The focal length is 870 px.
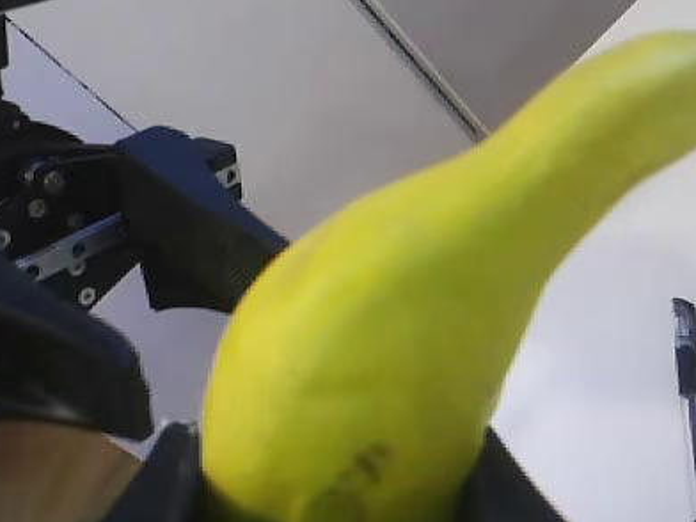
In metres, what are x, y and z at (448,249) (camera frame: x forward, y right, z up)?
(0.087, 0.010, 0.001)

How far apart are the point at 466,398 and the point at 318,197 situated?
1.158 m

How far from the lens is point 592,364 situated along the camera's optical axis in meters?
0.556

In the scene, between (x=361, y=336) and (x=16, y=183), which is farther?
(x=16, y=183)

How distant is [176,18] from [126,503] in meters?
1.079

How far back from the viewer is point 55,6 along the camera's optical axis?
107.8 cm

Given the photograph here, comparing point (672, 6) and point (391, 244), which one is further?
point (672, 6)

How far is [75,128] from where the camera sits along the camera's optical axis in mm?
1177

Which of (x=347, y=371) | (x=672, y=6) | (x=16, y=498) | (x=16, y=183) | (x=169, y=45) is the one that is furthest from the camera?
(x=16, y=498)

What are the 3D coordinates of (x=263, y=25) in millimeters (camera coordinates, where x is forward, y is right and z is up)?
(1119, -108, 302)

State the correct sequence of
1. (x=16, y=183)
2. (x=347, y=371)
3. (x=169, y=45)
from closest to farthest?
(x=347, y=371) < (x=16, y=183) < (x=169, y=45)

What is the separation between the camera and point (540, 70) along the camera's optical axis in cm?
126.4

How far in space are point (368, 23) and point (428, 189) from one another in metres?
1.106

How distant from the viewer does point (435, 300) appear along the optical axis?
3.38 inches

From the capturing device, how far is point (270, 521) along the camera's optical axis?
0.085 metres

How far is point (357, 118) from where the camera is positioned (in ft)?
3.948

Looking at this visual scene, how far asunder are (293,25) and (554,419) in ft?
2.401

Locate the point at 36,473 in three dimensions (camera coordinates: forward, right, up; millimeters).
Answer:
(2467, -884, -602)

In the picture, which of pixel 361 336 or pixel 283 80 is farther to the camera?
pixel 283 80

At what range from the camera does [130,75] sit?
1.135 meters

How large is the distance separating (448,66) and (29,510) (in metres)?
1.785

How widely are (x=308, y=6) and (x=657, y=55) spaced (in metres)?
1.067

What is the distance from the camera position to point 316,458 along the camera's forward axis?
8.4 centimetres
